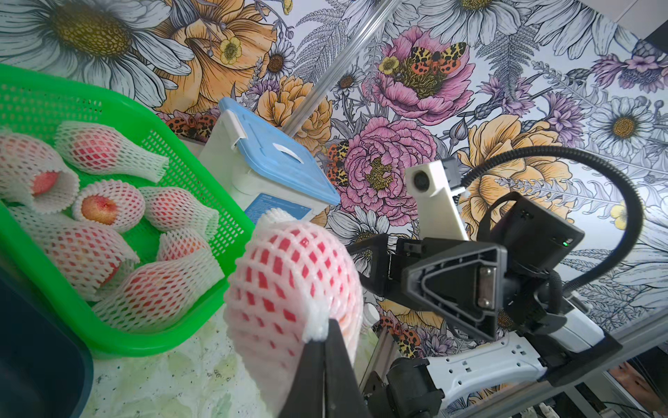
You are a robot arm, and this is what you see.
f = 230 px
the surface at column 440, row 108 z distance from camera	71 cm
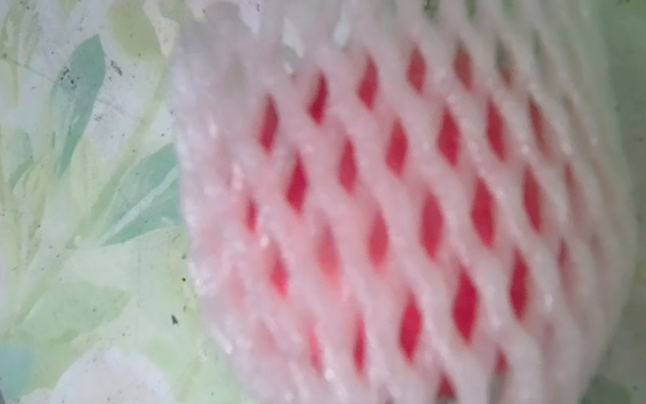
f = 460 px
the surface at column 16, row 171 z distance from camera	20 cm
